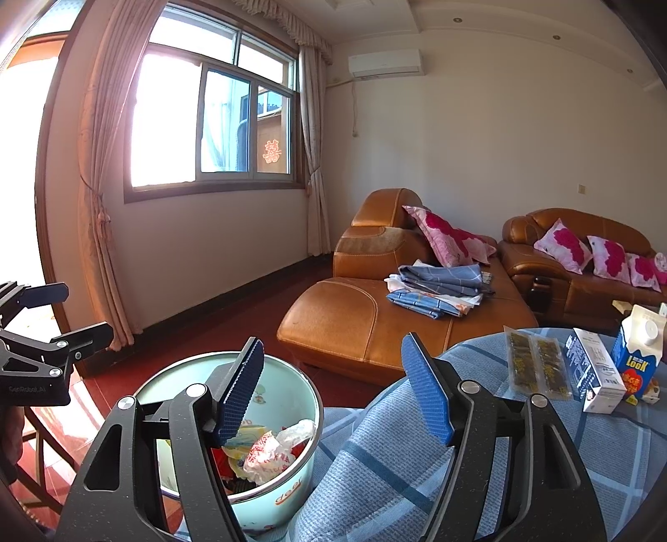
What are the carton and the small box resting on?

A blue checked cloth

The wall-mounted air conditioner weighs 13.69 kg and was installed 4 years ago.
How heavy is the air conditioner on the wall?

The air conditioner weighs 13.69 kg.

Compare the depth of the surface at 206,264 and the surface at 489,284; which is closer to the camera?

surface at 489,284

Where along the depth axis is the smooth orange leather sofa @ 375,317, counting from the camera? I need it in mm. Digits only.

901

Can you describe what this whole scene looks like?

It is a bright living room with brown leather seating, pink and white cushions, and a large window with pale curtains. In the foreground, black gripper arms with blue pads reach in near a pale bin of rubbish and a surface covered in blue checked cloth with some packages on it. A stack of folded fabric lies on the leather seat, and an air conditioner is mounted high on the wall.

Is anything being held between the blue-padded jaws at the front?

No, the jaws in front are open with nothing held between them.

I need to know: is the surface at 447,390 nearer the camera than the white air conditioner @ 386,63 is?

Yes

Give me the direct distance from the surface at 345,237 to the point @ 417,459. I need it in mm. Digits only.

1255

